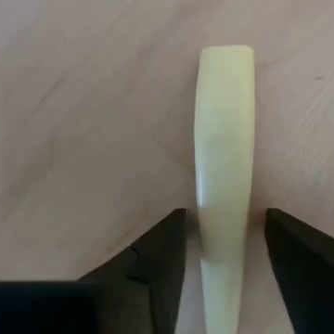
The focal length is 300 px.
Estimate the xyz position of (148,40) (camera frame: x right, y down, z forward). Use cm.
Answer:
(-0.6, -4.4, 10.5)

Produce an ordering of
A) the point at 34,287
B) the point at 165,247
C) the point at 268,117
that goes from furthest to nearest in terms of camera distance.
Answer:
the point at 268,117 > the point at 165,247 > the point at 34,287

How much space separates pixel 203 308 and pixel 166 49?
0.09 m

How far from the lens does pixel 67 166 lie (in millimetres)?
111

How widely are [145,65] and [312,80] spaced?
0.06m

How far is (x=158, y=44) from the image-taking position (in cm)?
10.5

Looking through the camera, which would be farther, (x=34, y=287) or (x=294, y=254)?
(x=294, y=254)

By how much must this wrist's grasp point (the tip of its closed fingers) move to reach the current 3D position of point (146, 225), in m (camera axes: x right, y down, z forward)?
(-0.029, 0.002, 0.001)

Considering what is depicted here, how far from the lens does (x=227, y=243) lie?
3.67 inches

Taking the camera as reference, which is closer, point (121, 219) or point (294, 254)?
point (294, 254)

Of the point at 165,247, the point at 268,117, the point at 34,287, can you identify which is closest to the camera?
the point at 34,287

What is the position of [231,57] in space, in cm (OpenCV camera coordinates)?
(1.9, -3.2, 8.7)

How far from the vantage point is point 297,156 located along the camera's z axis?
0.10m

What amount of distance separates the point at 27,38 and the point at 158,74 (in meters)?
0.05

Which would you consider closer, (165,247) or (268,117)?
(165,247)

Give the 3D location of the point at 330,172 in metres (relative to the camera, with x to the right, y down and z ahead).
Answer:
(0.058, 0.002, 0.101)

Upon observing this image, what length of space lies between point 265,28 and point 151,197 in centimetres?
7.1

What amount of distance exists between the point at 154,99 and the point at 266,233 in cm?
6.1

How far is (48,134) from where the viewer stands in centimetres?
11.1

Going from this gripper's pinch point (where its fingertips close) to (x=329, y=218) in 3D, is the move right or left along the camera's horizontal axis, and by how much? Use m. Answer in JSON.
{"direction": "right", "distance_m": 0.036}

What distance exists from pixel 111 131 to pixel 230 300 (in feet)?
0.23

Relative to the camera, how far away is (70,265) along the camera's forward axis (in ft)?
0.37

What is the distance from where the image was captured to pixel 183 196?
4.19 inches

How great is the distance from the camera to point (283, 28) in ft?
0.33

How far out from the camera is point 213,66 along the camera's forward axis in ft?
0.29

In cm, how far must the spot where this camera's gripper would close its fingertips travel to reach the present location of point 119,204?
3.9

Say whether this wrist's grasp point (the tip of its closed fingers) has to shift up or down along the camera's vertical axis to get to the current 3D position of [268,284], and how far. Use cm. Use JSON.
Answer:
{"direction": "down", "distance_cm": 2.3}
